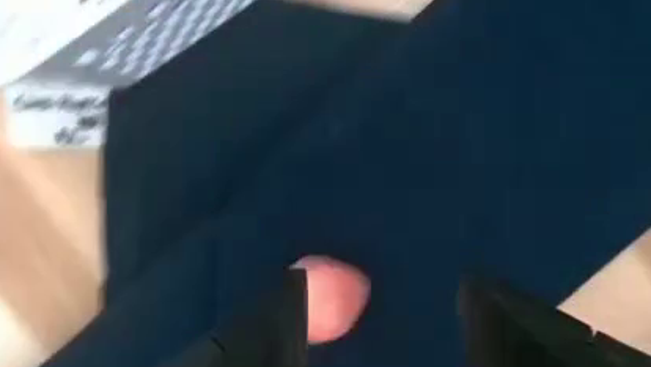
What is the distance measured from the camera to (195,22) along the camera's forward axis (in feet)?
0.58

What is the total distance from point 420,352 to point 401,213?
57 mm

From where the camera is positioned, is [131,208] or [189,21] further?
[131,208]

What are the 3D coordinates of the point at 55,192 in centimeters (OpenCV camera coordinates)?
(-10.7, 0.4, 20.5)

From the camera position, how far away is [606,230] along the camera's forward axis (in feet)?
0.66

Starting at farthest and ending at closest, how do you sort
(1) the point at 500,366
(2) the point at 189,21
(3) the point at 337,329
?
1. (3) the point at 337,329
2. (2) the point at 189,21
3. (1) the point at 500,366

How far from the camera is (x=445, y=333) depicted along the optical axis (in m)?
0.20

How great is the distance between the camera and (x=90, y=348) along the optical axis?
200mm

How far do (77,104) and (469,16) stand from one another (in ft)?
0.51

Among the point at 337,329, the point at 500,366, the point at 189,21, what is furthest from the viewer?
the point at 337,329

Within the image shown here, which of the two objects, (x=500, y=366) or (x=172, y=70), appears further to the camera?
(x=172, y=70)

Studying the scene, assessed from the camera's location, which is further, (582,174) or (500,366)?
(582,174)

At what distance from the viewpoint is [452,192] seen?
7.84 inches

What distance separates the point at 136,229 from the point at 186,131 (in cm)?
4.4

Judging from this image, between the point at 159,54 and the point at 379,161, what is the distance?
3.50 inches

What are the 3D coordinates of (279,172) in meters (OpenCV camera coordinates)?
(-0.018, -0.004, 0.198)

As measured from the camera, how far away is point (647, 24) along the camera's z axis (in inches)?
7.66

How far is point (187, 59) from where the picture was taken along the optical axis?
198 millimetres

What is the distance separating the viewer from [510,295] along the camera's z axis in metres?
0.09

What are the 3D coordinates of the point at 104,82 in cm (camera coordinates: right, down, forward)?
(-7.4, -3.3, 17.2)

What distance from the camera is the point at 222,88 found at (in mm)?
198

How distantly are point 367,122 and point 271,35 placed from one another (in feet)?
0.16

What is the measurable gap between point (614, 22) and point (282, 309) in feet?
0.60
